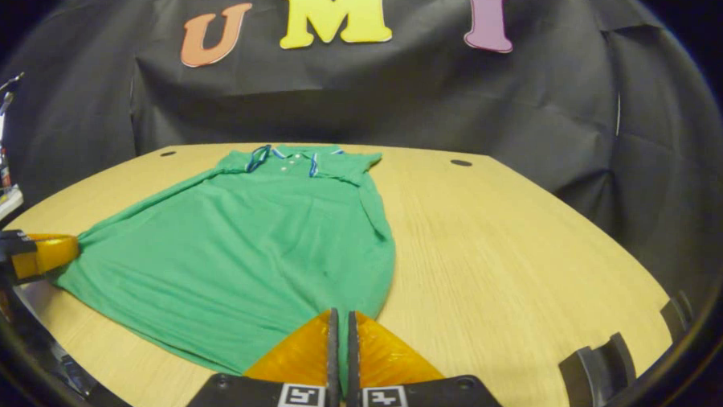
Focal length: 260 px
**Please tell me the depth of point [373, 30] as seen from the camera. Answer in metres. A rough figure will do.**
0.58 m

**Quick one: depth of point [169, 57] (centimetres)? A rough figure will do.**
64 cm

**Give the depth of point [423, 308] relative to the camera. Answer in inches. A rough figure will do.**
7 in

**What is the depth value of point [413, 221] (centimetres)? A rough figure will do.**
30 cm

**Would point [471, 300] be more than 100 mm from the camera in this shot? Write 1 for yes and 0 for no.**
1

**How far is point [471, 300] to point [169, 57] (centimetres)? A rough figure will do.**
121 cm

